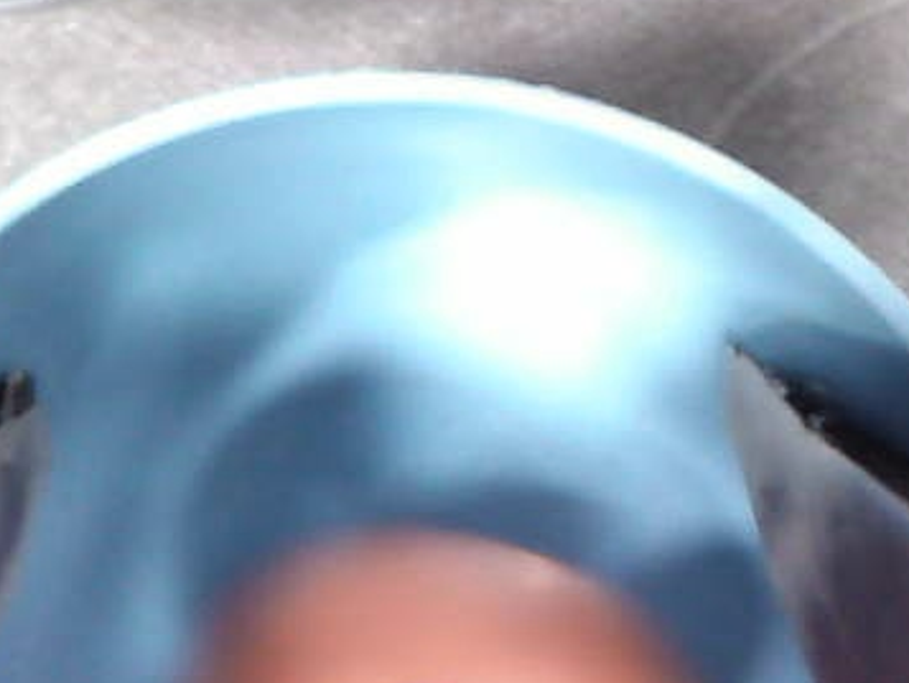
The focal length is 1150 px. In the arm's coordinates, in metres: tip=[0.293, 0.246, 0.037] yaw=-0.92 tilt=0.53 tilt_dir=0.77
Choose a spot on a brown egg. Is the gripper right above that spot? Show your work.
Brown egg: at (429, 674)
Going straight down, the gripper lands at: (401, 401)
Gap right in the image ≈ 0.004 m
Gap up in the image ≈ -0.027 m
Image right, in the arm's axes = (cos(yaw), sin(yaw)) = (cos(-0.92), sin(-0.92)) = (0.606, -0.796)
Image up, in the arm's axes = (-sin(yaw), cos(yaw)) = (0.796, 0.606)
Move = gap right * image right + gap up * image up = 0.004 * (0.606, -0.796) + (-0.027) * (0.796, 0.606) = (-0.019, -0.020) m
Goal = tip + move = (0.293, 0.246) + (-0.019, -0.020) = (0.274, 0.226) m
Distance to move = sqrt((-0.019)^2 + (-0.020)^2) = 0.028 m
Lined up (within 0.02 m)? 0.028 >= 0.02, so no
